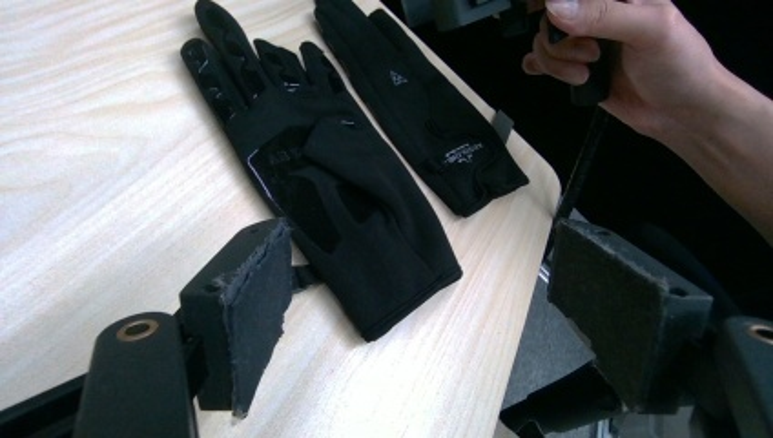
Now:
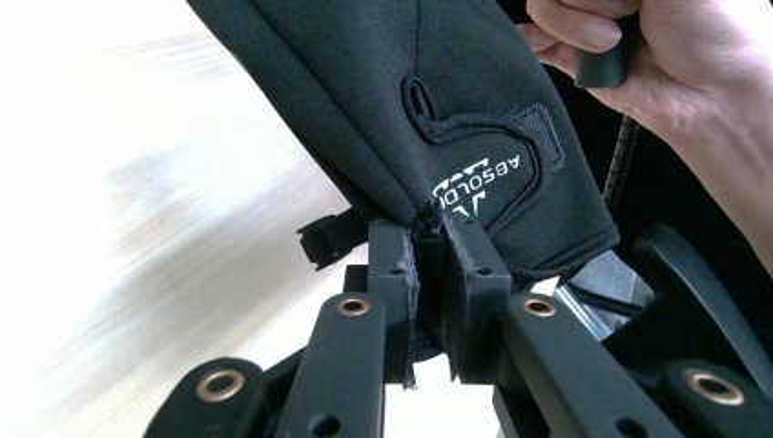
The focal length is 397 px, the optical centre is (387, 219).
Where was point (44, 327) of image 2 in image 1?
out of view
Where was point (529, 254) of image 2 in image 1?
moved
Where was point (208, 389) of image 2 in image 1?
on the gripper
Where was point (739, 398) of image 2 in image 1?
on the gripper
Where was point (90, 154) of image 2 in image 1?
out of view
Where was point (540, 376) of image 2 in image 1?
on the gripper
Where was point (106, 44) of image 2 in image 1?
out of view
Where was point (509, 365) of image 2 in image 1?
on the gripper
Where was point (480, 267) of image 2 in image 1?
on the gripper
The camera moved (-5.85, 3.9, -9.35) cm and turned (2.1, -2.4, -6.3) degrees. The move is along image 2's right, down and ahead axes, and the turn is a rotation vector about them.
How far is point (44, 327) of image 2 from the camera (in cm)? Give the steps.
Same point in image 1: out of view, so can't triangulate
Depth by eye ≈ 15.5 cm
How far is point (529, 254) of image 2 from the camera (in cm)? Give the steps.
Same point in image 1: it moved, so can't triangulate
Depth by eye ≈ 14.1 cm
